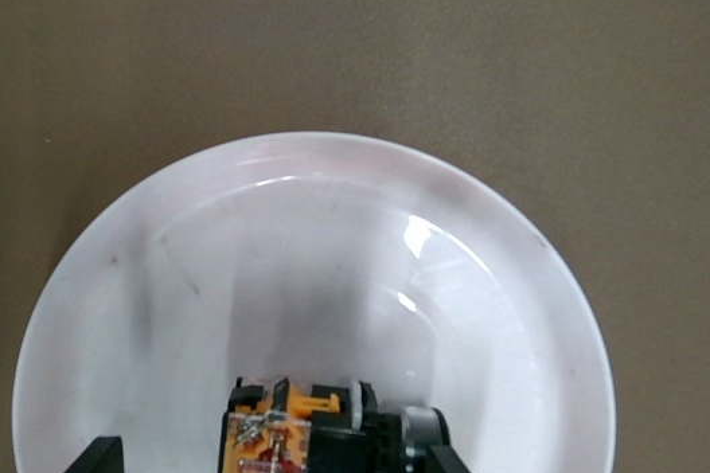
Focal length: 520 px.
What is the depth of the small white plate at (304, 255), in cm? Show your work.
Real span ≈ 17.8 cm
Opposite edges: (20, 358), (605, 358)
Span in pixels = 605 − 20 = 585 px
Distance from the camera = focal length × real span / span in pixels = 520 × 17.8 / 585 = 15.8 cm
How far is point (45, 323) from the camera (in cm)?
15.9
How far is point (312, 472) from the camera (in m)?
0.14
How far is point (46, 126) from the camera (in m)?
0.17
